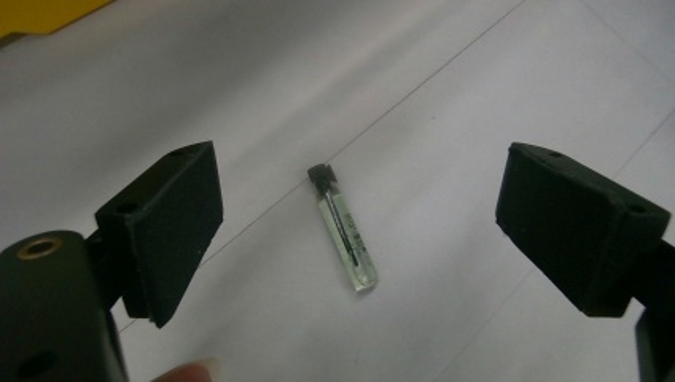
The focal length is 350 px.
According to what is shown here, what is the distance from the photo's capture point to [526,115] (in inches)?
6.45

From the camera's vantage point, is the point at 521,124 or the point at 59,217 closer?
the point at 59,217

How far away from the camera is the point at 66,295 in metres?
0.05

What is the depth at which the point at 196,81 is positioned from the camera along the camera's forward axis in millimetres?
149

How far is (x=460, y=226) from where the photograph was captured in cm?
14.7

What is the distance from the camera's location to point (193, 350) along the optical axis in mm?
125

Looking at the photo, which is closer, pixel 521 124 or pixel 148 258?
pixel 148 258

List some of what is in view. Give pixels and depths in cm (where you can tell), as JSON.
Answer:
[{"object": "counter", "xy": [478, 96], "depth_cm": 16.3}, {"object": "little glass vial", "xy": [343, 229]}]

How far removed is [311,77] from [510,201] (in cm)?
10.1

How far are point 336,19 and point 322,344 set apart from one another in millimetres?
144

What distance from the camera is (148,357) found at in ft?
0.40

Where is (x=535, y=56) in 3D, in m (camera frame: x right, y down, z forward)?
(0.099, -0.068, 0.172)

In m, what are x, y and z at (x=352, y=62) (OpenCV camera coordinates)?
(0.007, -0.059, 0.160)

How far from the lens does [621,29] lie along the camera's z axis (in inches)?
7.19

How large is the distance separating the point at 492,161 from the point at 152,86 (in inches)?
6.02

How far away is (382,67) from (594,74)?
0.11 meters

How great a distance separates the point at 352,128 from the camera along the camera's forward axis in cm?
15.2

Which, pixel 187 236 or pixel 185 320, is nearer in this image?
pixel 187 236
